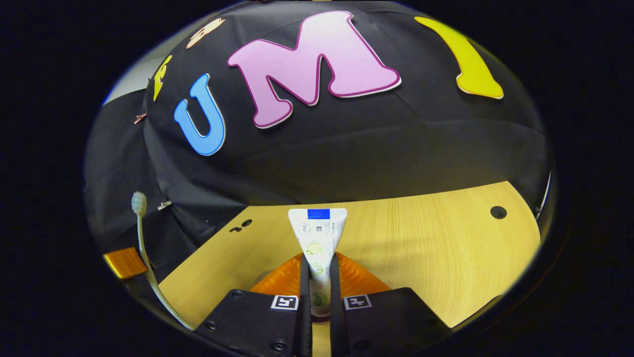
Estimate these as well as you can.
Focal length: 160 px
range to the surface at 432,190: 38.5 centimetres
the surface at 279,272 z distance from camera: 10.2 centimetres
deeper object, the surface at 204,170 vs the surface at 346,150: The surface at 204,170
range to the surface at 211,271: 34.1 centimetres
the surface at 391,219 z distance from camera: 36.6 centimetres
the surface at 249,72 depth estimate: 29.4 centimetres
